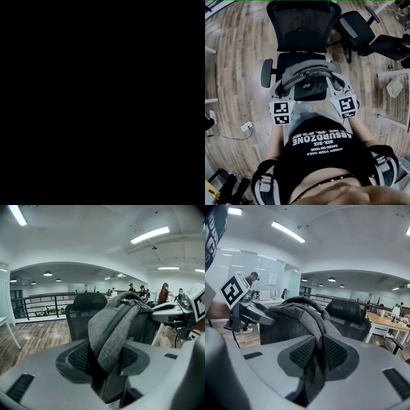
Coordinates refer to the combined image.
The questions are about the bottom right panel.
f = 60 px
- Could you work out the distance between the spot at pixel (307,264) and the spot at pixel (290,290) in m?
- They're about 1.89 m apart.
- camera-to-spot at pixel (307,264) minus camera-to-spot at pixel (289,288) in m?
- Roughly -0.91 m.
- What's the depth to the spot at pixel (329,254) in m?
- I'd say 2.16 m.
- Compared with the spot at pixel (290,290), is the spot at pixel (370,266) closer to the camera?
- Yes.
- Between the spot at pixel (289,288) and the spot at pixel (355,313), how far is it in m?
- 4.16 m
